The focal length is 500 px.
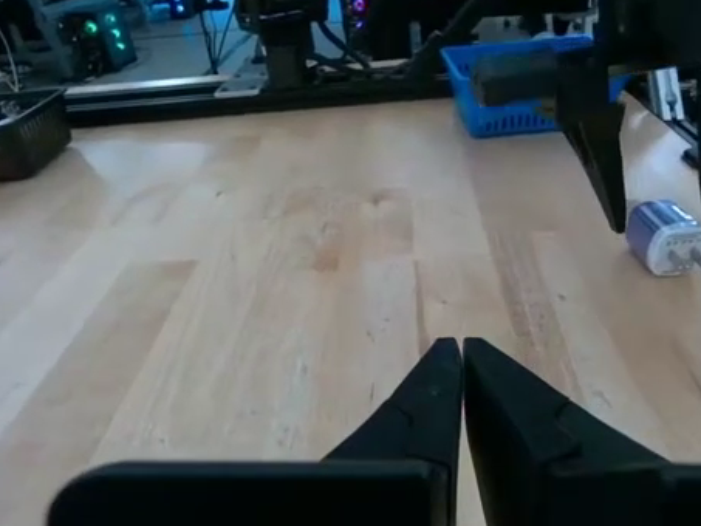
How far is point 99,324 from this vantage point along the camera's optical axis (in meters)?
0.297

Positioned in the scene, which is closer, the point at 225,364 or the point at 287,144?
the point at 225,364

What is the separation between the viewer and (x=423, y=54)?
0.519 meters

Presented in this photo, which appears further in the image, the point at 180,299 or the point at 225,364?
the point at 180,299

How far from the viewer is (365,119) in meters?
0.509

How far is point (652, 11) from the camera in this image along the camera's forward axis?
0.651ft

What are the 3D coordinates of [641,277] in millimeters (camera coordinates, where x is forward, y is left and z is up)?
(259, -161, -8)

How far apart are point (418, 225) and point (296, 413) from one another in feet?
0.529

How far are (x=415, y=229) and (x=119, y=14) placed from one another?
4776 millimetres

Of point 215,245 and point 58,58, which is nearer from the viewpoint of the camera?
point 215,245

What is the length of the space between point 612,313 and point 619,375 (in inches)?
1.67

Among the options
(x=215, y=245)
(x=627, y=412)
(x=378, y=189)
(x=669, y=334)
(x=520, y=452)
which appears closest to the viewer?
(x=520, y=452)

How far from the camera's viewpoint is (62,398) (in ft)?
0.829

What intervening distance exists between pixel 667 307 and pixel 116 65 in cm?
472.2

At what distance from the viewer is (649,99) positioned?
0.450 m

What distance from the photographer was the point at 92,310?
307mm

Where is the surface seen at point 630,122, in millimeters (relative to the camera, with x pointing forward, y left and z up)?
(427, -253, 127)

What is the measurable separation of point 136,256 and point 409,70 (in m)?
0.341

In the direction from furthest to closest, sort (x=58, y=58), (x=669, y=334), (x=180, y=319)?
(x=58, y=58) → (x=180, y=319) → (x=669, y=334)

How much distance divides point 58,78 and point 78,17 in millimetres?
510

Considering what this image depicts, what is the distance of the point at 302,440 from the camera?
0.210 m

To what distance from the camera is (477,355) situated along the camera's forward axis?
93 millimetres

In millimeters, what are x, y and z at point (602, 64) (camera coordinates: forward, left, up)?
(214, -113, 90)
